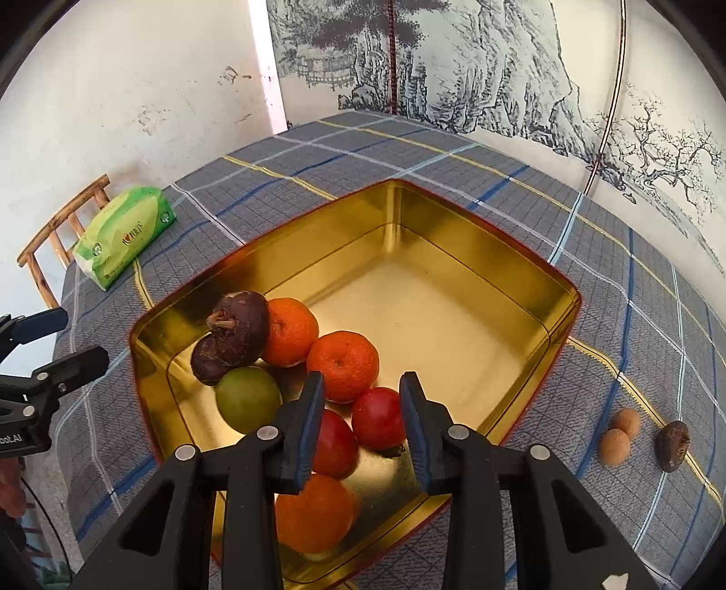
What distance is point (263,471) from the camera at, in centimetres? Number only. 6.2
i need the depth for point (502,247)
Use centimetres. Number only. 17.5
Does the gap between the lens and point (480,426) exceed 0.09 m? yep
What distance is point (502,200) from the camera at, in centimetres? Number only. 28.6
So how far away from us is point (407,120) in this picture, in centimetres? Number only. 49.4
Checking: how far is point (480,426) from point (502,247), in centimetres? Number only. 12.0
